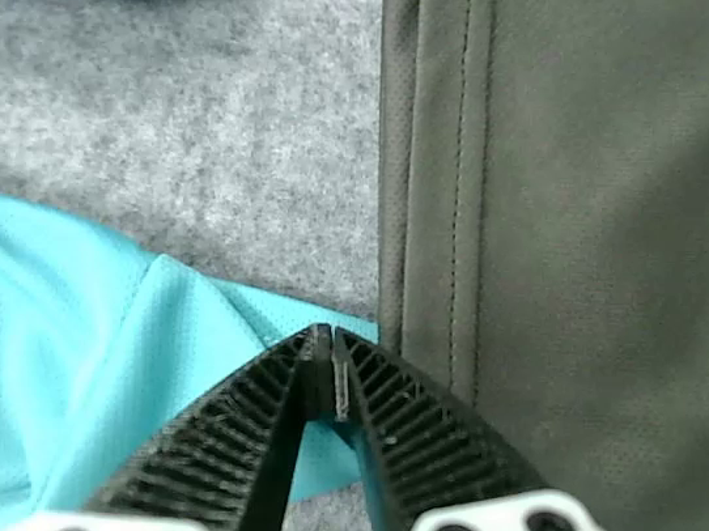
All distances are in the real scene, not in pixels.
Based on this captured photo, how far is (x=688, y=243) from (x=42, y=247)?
0.136 m

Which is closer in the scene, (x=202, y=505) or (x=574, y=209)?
(x=202, y=505)

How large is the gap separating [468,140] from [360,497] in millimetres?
82

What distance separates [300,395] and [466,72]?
3.03 inches

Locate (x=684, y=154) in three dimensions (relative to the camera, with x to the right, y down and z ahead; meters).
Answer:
(0.070, -0.023, 0.125)

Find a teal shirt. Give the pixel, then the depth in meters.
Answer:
[72,331], 0.125 meters

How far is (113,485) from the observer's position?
84 millimetres

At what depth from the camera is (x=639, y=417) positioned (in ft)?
0.416

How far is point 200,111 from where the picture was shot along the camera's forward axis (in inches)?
5.46

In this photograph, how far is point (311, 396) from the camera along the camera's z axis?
0.115m

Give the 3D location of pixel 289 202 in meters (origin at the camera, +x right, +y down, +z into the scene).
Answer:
(-0.015, -0.015, 0.137)

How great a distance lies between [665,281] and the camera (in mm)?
126

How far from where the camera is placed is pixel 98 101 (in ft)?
0.462

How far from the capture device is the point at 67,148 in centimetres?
14.1

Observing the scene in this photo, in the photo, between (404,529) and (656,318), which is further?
(656,318)

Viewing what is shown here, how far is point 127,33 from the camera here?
141 mm

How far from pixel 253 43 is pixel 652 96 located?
0.090 metres
